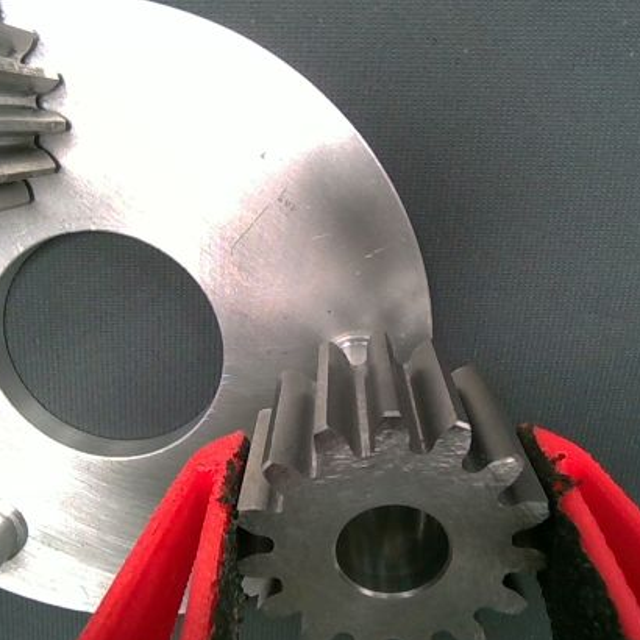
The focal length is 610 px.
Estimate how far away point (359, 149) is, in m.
0.117
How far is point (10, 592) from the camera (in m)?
0.154
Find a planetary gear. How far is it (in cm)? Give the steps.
Pixel: (392, 489)
Opposite edges: (245, 477), (534, 525)
Size in pixels = sqrt((534 - 245)^2 + (525 - 477)^2) = 293 px
Actual size: about 3.9 cm
Distance from the camera = focal length * actual size / size in pixels = 610 * 3.9 / 293 = 8.1 cm
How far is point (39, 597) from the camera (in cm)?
14.4
